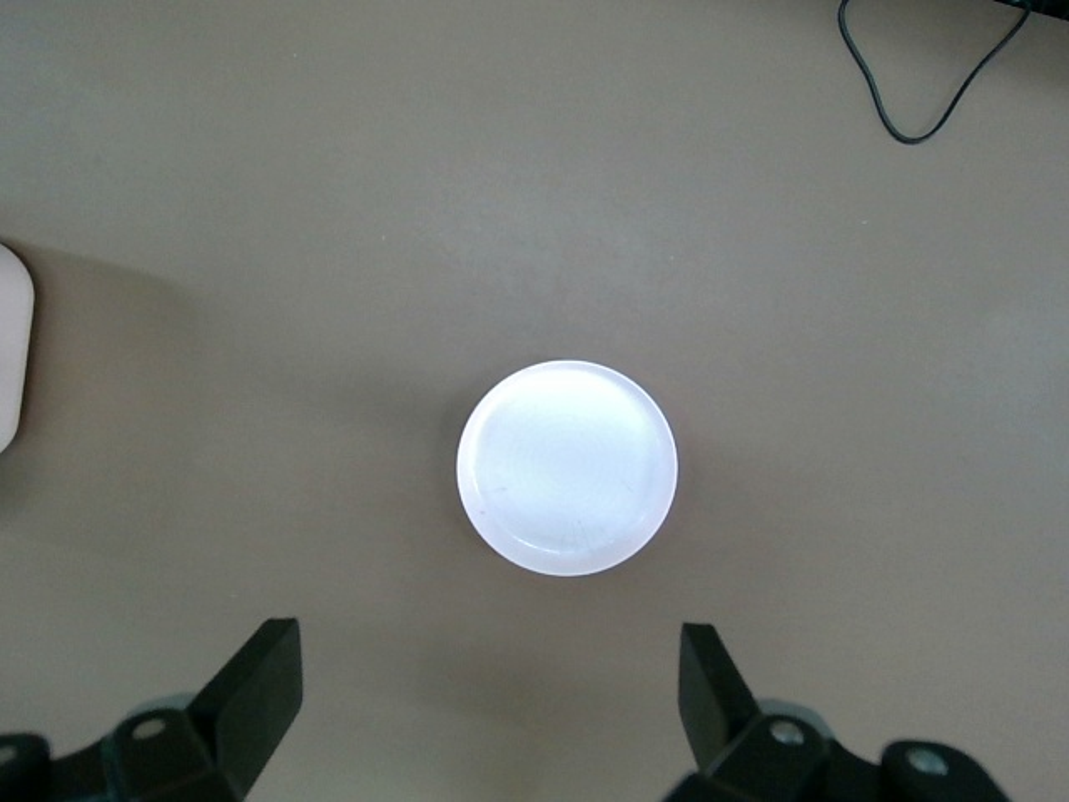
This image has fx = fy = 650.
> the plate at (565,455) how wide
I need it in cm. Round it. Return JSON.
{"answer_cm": 19}
